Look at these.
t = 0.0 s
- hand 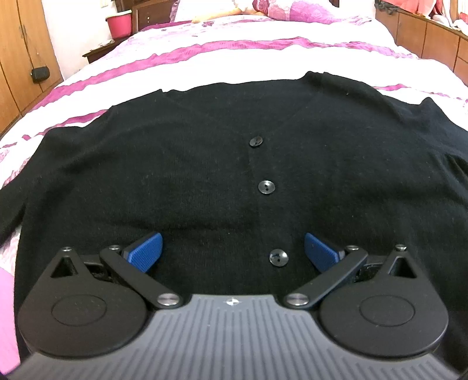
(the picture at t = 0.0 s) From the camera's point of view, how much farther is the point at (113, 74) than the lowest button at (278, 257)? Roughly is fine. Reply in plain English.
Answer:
by 38 cm
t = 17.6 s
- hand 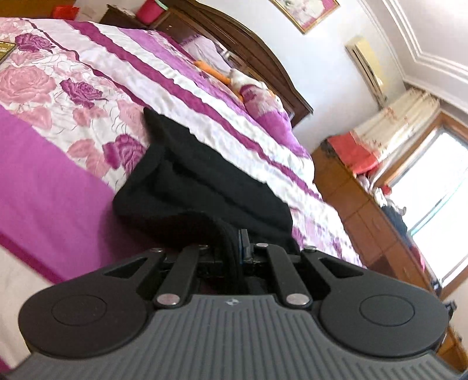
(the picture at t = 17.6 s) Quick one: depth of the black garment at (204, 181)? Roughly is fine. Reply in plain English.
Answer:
I'd say 36 cm.
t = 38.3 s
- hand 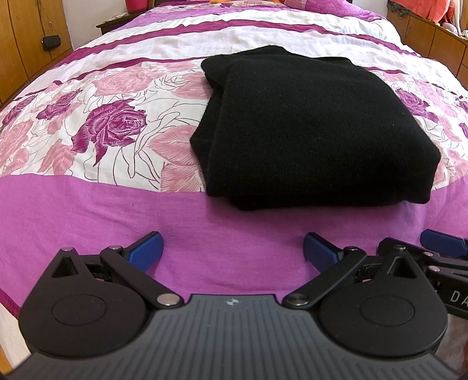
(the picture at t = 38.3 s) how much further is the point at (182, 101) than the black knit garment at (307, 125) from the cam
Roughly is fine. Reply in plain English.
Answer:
Roughly 10 cm.
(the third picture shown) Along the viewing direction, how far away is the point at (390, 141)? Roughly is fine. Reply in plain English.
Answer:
The camera is 11 cm from the point at (390, 141).
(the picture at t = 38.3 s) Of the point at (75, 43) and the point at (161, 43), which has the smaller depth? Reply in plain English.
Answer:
That would be the point at (161, 43).
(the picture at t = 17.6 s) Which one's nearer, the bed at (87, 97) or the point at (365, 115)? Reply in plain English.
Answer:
That's the bed at (87, 97).
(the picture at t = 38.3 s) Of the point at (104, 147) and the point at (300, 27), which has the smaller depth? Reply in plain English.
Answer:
That would be the point at (104, 147).
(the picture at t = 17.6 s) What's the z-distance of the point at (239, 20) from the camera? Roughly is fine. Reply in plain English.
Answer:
179 cm from the camera.
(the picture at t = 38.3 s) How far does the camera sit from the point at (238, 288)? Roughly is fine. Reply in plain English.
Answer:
About 12 cm.
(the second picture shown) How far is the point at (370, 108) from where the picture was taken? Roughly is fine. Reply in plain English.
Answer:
248 cm or so.
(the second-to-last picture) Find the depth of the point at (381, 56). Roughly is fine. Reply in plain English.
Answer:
202 cm, roughly.
